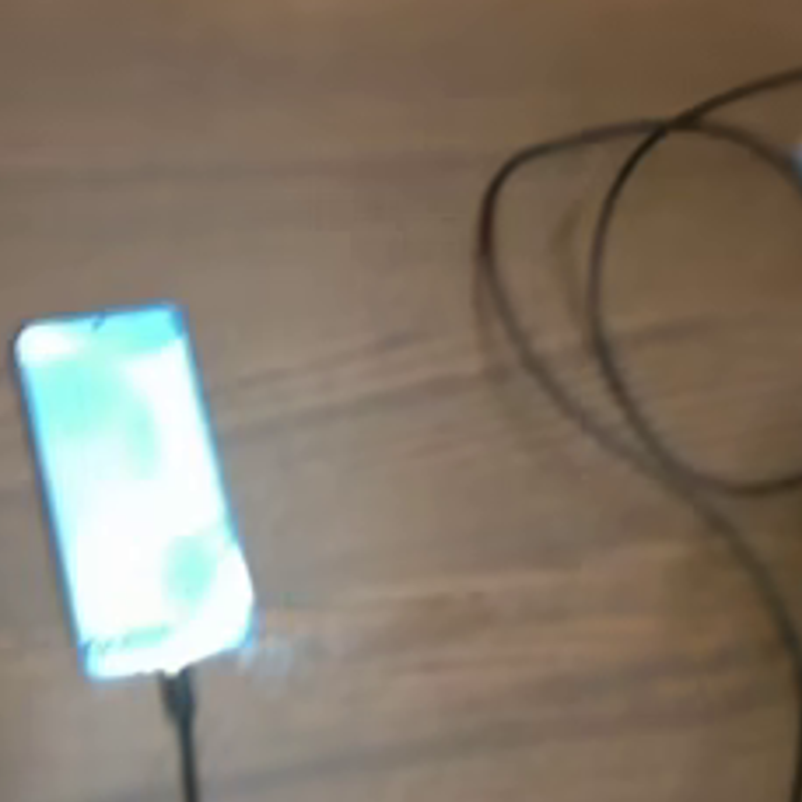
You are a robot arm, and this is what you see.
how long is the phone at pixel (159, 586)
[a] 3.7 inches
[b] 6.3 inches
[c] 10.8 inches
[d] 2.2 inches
b
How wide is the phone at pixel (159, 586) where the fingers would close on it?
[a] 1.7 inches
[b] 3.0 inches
b
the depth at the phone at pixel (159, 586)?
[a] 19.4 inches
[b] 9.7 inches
a
